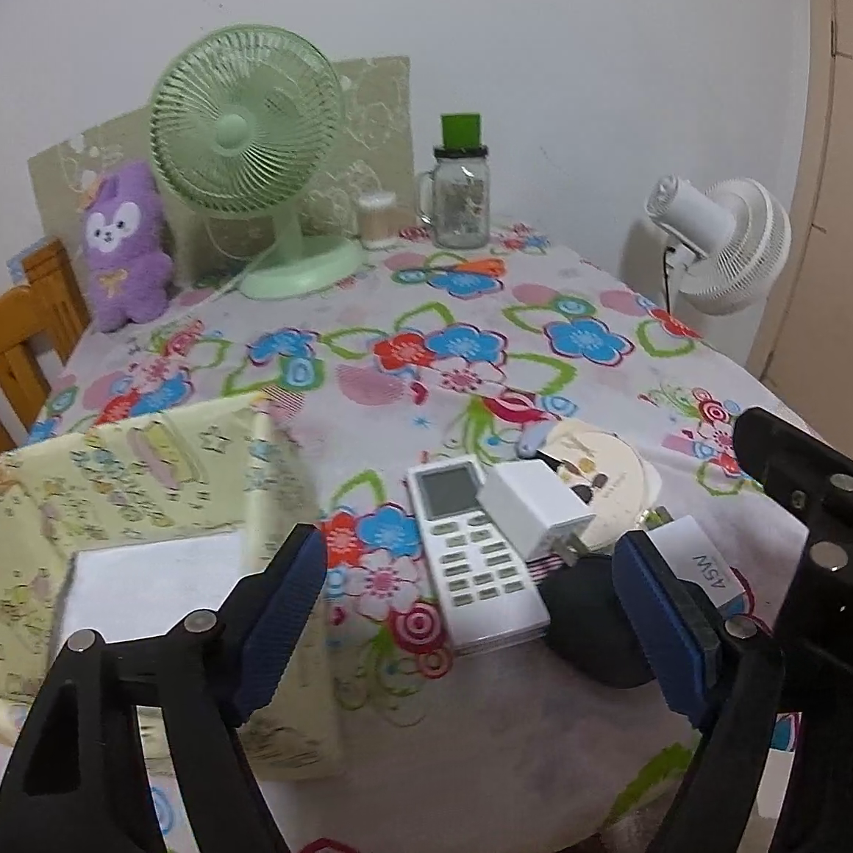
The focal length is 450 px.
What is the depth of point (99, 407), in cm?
34.7
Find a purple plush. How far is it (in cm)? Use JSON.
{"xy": [129, 263], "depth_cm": 43.4}
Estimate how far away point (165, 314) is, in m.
0.49
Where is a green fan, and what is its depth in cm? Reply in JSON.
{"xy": [247, 111], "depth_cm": 31.9}
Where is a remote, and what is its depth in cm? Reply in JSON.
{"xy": [492, 605], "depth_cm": 18.8}
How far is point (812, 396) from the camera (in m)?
1.05
